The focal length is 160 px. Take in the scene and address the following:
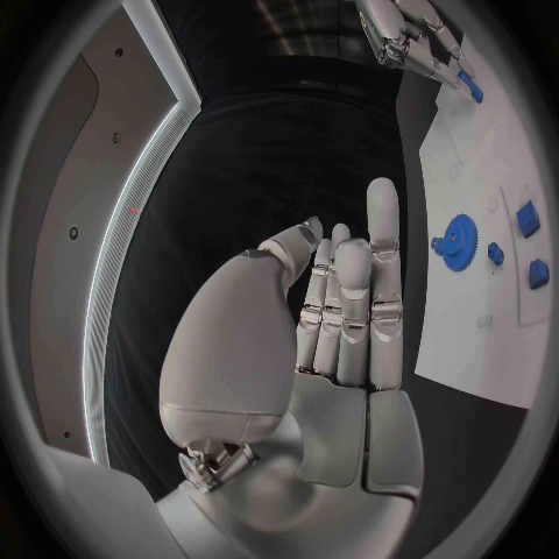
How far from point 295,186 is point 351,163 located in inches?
9.21

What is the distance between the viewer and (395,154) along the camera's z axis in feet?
1.584

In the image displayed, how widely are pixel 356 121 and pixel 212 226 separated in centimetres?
77.6

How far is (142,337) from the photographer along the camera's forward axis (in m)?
0.698

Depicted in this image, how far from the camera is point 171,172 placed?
0.922 meters

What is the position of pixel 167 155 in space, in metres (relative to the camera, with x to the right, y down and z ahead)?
(-1.029, -0.897, 1.026)

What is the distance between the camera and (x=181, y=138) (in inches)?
41.28

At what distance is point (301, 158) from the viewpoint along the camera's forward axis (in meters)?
0.578

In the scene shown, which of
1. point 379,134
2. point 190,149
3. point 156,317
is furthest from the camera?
point 190,149

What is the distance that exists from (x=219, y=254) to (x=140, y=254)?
79.8 centimetres

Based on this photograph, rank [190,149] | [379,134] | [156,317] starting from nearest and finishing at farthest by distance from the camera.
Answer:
[379,134], [156,317], [190,149]

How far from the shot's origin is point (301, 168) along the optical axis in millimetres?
569

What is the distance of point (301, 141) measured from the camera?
1.959 ft

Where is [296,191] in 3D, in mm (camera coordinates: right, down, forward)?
(55, -265, 556)

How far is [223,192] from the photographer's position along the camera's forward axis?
0.672 metres

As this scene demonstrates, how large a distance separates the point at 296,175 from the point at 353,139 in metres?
0.291

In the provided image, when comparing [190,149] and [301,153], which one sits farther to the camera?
[190,149]

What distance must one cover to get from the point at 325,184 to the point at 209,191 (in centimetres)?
56.6

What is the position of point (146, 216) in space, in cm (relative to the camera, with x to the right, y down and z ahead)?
(-107.1, -40.5, 93.6)

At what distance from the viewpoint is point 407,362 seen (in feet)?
0.692

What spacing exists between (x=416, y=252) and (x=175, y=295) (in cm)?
89.1
